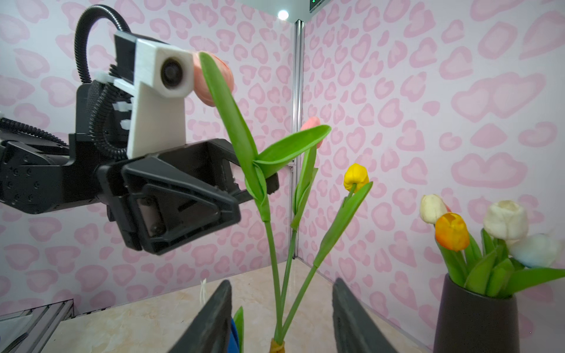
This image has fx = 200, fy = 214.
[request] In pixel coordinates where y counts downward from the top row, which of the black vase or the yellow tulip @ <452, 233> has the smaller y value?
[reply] the yellow tulip
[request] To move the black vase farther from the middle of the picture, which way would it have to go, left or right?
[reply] right
